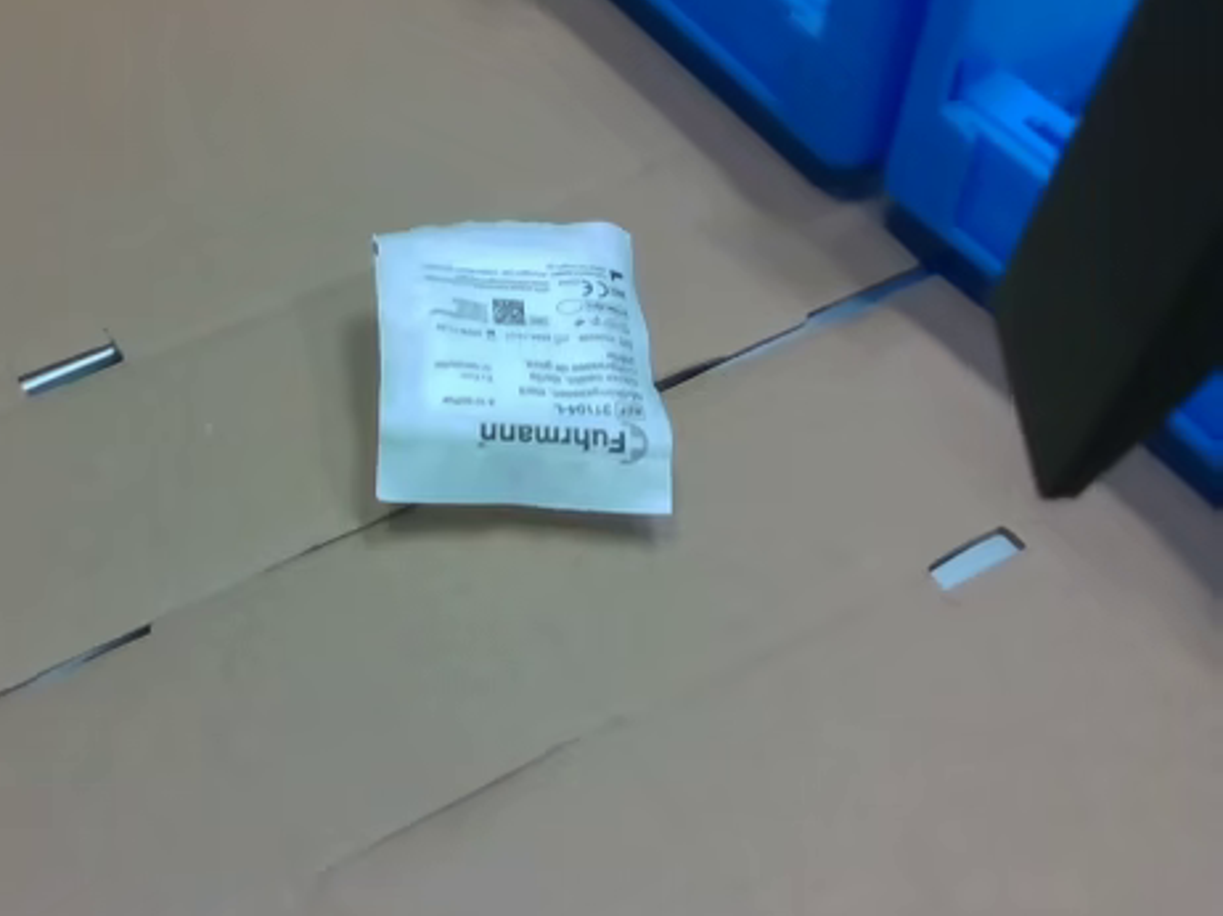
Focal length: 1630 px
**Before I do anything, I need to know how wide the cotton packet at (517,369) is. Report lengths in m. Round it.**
0.07 m

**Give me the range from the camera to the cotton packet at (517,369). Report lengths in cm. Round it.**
40 cm

